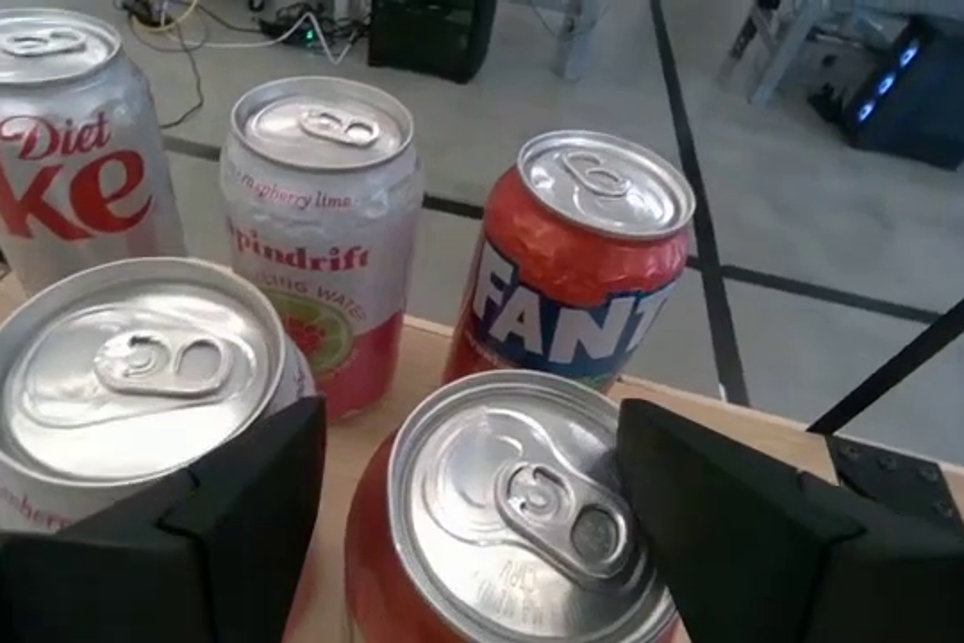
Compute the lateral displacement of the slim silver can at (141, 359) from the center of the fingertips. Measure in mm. Maybe 64 mm left.
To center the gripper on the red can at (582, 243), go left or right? Confirmed: right.
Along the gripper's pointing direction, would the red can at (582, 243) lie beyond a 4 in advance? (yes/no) no
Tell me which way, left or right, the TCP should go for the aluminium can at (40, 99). Left for the aluminium can at (40, 99).
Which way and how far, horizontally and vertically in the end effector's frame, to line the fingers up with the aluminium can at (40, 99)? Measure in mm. The sideways and vertical offset from the gripper's axis to the aluminium can at (40, 99) is 126 mm left and 59 mm up.
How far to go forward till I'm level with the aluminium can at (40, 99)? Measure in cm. Close to 9 cm.
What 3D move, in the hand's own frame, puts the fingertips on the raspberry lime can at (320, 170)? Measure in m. Go 0.04 m left, 0.04 m up and 0.07 m forward.
